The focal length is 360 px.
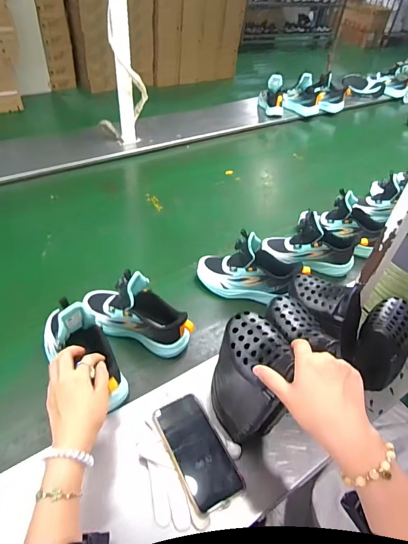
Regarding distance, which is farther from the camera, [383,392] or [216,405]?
[383,392]

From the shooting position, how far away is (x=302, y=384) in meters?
0.384

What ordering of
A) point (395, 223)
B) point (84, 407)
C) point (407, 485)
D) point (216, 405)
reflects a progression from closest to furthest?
point (407, 485) → point (84, 407) → point (395, 223) → point (216, 405)

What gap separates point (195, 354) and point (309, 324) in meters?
0.261

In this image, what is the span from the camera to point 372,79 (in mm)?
1748

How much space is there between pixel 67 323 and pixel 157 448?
23.3cm

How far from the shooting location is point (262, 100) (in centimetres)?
148.5

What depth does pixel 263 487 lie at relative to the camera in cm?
51.3

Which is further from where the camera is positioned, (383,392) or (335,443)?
(383,392)

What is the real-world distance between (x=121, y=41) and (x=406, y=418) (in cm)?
133.2

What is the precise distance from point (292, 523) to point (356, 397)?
2.147 ft

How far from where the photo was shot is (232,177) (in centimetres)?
116.1

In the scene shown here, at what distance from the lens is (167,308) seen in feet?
2.128

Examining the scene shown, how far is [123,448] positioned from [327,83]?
5.205ft

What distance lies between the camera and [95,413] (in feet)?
1.508

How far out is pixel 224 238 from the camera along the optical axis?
116.9 cm

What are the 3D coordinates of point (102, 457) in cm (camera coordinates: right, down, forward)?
(-15.0, 27.5, 53.1)

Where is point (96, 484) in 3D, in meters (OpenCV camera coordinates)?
(-0.154, 0.304, 0.514)

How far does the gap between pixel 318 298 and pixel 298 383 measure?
0.239 metres

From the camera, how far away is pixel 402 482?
33.6 cm

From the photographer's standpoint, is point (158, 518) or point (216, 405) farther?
point (216, 405)

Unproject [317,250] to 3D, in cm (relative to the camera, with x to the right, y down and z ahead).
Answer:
(25.7, -4.9, 81.2)

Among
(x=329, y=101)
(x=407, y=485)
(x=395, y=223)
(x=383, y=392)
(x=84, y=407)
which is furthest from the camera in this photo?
(x=329, y=101)
